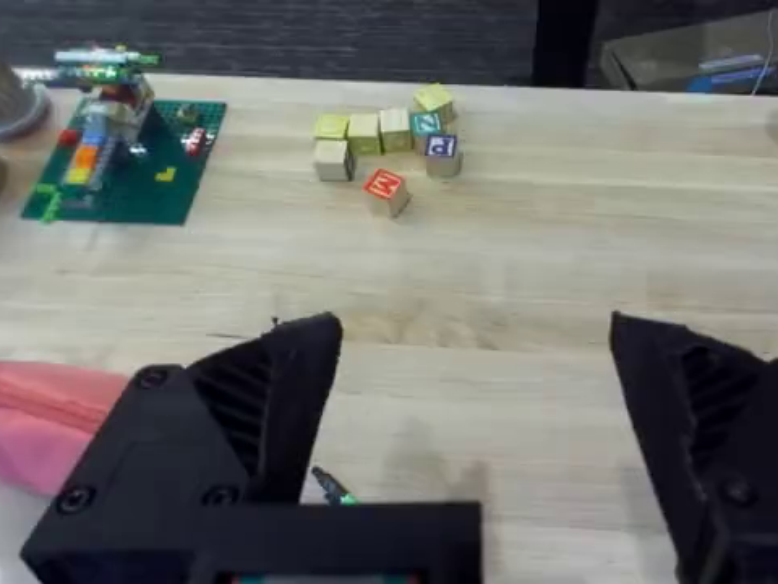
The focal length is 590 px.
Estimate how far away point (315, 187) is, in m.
0.590
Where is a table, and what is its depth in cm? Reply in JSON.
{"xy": [628, 211], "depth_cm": 57.2}
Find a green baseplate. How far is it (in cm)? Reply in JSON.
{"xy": [117, 171], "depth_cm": 59.6}
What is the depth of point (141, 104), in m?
0.585
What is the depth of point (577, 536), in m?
0.431
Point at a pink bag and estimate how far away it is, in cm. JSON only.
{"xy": [13, 425], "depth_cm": 39.9}
